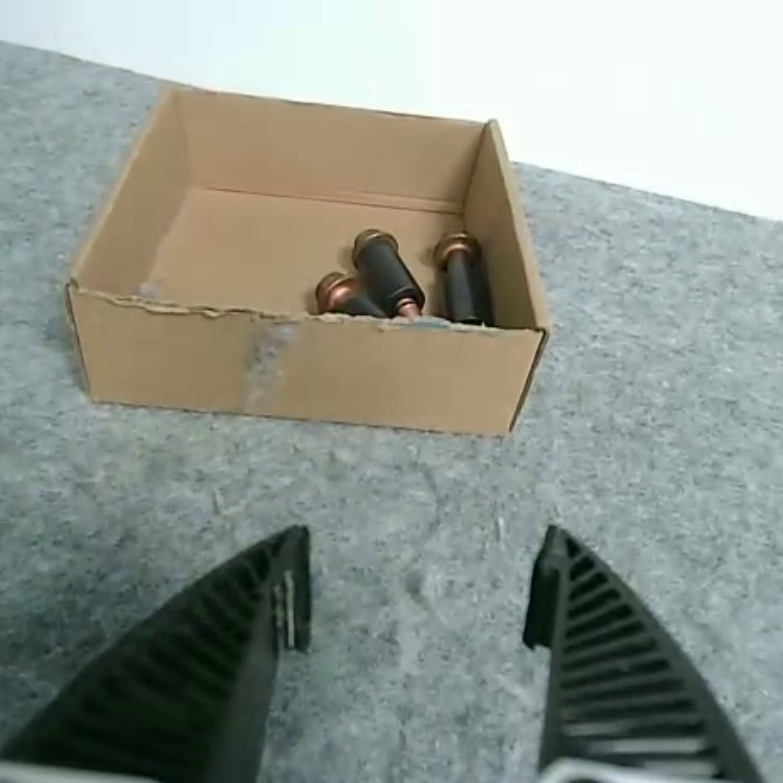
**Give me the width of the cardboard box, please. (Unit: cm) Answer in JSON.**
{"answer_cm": 14.9}

